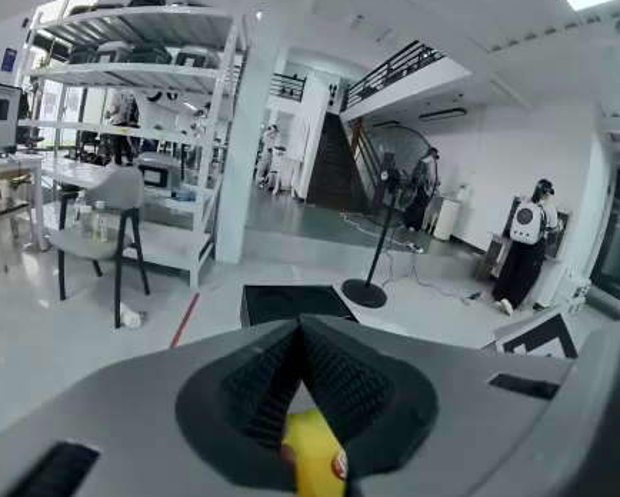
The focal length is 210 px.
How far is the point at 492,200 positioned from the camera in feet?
9.545

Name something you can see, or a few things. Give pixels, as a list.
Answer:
- box (315, 487)

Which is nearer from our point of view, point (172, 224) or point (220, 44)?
point (220, 44)

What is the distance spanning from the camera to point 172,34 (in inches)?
39.42

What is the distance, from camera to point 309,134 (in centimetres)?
391.3

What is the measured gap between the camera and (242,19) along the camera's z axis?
826 millimetres

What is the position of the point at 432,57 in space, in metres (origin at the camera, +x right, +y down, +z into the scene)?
(2.521, -3.669, 2.910)

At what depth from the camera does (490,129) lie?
275.6 centimetres

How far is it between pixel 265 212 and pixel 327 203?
2.042 metres

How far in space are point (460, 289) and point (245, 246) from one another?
2.719 meters

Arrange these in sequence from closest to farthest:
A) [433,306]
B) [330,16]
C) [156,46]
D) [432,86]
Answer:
[156,46] → [433,306] → [432,86] → [330,16]

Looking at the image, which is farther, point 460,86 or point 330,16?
point 330,16

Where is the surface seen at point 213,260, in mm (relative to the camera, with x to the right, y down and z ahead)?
(-899, 133, 1934)

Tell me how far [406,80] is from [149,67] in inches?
166.98

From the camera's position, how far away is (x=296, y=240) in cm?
217.0

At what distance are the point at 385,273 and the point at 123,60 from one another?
10.616 feet

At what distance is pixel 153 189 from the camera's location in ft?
4.157

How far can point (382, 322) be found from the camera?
1722 mm
